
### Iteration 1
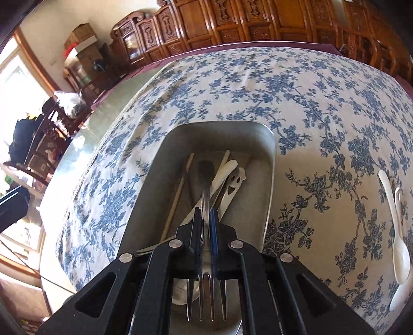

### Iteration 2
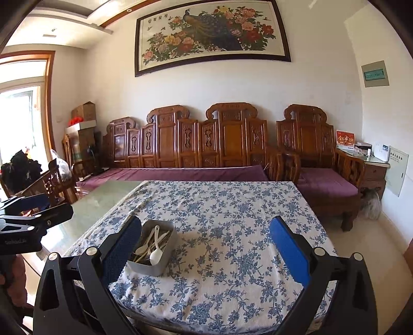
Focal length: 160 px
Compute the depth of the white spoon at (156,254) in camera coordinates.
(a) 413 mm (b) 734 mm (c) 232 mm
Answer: (a)
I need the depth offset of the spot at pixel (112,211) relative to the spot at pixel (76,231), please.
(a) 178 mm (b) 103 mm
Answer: (a)
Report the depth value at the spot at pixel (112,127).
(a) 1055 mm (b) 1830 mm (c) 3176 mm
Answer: (b)
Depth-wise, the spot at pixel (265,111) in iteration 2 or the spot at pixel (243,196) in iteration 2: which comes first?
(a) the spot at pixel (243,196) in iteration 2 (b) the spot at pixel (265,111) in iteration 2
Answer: (a)
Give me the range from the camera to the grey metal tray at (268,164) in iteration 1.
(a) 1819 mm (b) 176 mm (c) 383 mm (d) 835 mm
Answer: (b)
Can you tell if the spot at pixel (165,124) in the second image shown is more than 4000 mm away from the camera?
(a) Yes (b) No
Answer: (b)
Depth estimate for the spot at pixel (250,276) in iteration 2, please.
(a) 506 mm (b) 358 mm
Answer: (b)
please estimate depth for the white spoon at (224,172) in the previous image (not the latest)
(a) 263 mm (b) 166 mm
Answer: (b)
